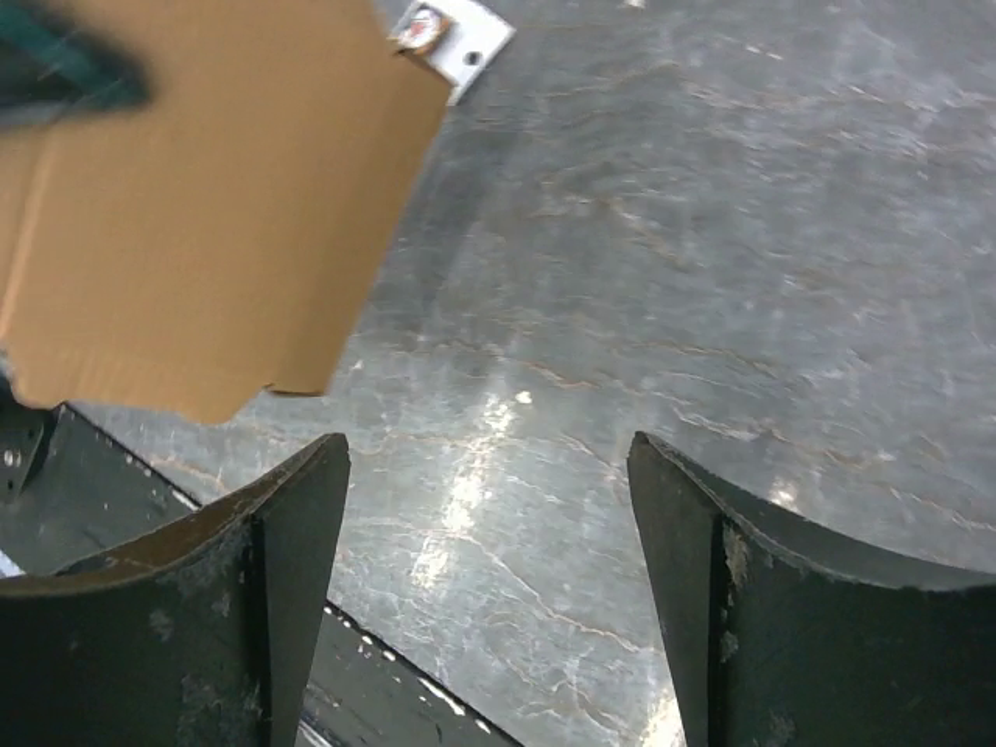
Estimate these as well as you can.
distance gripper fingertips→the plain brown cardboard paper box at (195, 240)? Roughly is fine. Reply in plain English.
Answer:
5 inches away.
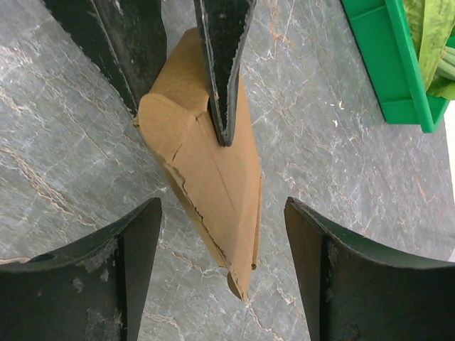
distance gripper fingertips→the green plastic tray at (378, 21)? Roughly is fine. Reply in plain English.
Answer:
12 inches away.
